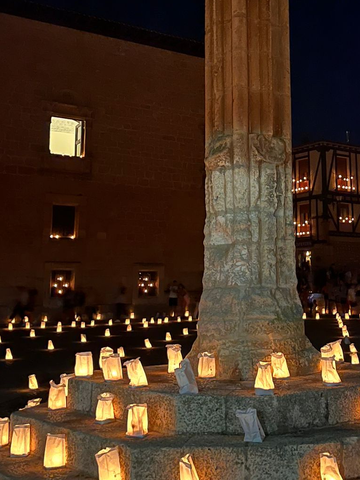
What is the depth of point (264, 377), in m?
4.89
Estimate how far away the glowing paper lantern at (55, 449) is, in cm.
461.3
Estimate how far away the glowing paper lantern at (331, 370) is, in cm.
531.6
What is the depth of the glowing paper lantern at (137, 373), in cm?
544.9
